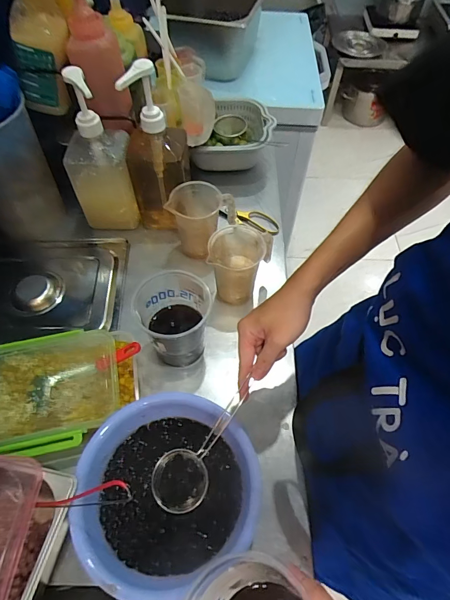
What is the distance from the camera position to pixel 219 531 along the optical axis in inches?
17.67

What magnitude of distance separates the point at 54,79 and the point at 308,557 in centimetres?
83.2

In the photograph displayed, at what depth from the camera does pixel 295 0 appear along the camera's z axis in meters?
1.905

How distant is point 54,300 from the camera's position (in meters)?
0.674

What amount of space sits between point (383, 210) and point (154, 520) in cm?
46.3

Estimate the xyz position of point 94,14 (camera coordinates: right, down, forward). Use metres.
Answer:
(-0.208, -0.454, 0.579)

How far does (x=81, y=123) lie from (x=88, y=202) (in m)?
0.151

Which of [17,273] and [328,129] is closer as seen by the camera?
[17,273]

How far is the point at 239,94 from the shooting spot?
1027mm

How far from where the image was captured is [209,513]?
1.504ft

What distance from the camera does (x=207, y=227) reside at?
2.121 ft

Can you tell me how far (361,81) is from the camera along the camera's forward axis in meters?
2.028

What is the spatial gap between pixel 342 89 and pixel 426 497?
224.3cm

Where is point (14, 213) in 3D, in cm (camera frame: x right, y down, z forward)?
(-42.0, -17.2, 72.5)

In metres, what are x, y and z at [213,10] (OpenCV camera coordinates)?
(-0.033, -0.869, 1.094)

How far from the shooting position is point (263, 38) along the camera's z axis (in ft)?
3.419

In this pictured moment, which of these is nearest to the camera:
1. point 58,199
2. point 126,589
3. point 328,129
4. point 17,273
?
point 126,589

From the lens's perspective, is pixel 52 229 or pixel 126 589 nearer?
pixel 126 589

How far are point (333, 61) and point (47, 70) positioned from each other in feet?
6.165

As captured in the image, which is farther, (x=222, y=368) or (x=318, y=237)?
(x=318, y=237)

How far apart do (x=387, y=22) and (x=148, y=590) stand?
8.290 feet

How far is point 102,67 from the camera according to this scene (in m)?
0.644

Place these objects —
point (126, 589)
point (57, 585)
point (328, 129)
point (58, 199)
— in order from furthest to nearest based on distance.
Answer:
point (328, 129), point (58, 199), point (57, 585), point (126, 589)
